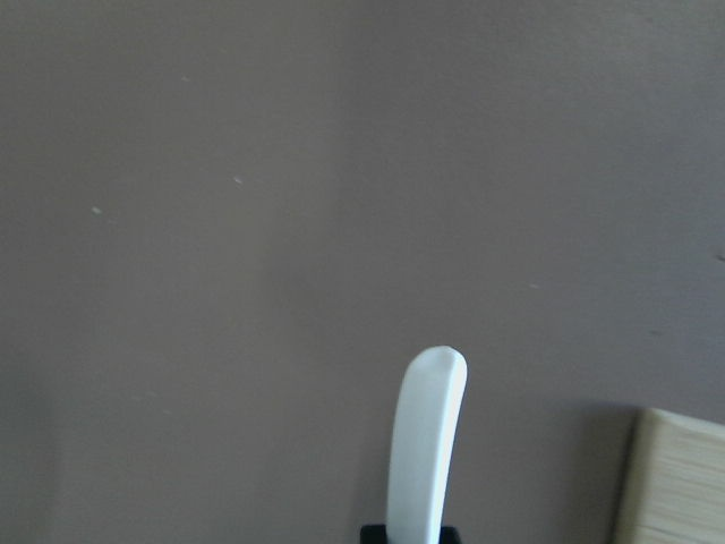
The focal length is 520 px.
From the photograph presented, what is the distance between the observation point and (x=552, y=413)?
0.20m

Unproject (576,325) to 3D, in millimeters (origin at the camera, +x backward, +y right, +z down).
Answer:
(-202, 82, 22)

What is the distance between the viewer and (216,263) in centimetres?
22.8

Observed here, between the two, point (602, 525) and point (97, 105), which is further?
point (97, 105)

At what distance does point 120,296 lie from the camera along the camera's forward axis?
236 millimetres

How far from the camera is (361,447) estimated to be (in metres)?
0.21

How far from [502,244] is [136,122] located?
17.1 centimetres

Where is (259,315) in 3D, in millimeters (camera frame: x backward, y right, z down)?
(-224, -44, 20)

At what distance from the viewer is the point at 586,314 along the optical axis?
202mm

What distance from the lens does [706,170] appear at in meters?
0.20

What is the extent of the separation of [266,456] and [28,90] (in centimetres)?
20.3

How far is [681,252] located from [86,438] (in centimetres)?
26.2

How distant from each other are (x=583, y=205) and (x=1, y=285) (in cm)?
26.2

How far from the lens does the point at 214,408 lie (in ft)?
0.74

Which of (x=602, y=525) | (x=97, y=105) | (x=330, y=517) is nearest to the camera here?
(x=602, y=525)

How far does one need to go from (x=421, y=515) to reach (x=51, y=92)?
0.24 m

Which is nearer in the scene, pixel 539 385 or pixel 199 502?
pixel 539 385

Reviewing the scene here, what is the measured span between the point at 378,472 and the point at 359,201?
11.1 cm

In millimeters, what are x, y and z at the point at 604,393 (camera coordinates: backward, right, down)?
(-198, 91, 47)

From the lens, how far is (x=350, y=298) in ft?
0.71

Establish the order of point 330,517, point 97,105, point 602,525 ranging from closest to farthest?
point 602,525
point 330,517
point 97,105

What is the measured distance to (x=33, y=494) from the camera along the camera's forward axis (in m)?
0.24

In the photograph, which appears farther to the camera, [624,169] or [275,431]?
[275,431]
